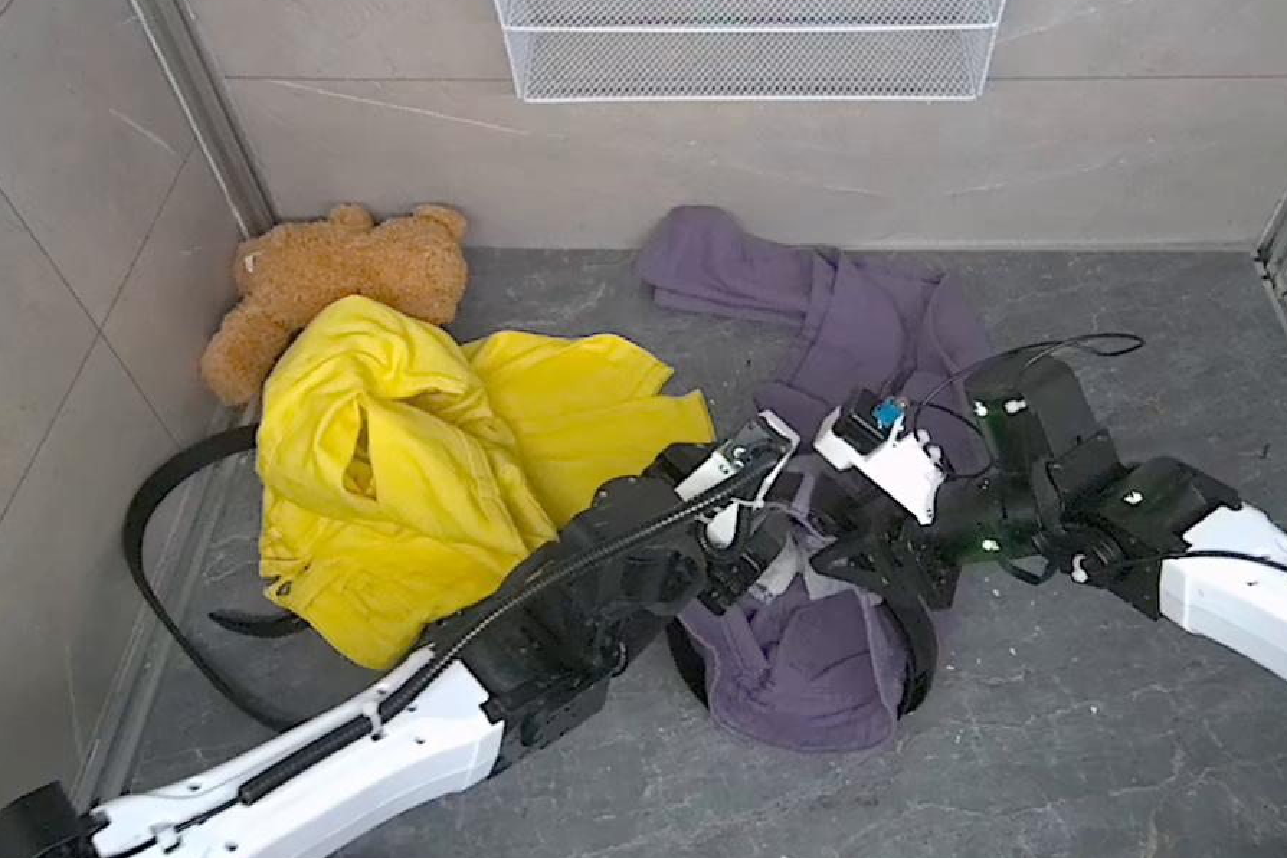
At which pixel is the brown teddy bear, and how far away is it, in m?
(419, 262), 1.088 m
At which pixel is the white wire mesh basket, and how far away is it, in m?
(618, 25), 0.951 m
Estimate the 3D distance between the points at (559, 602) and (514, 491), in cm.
33.8
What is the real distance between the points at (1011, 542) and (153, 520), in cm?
82.1
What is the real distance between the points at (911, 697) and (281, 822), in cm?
49.1
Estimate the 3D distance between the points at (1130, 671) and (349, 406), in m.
0.71
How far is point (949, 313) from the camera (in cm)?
114.9
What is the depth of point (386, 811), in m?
0.51
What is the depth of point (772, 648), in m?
0.89
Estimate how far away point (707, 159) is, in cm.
116.5
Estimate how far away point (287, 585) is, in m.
0.95
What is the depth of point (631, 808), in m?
0.84
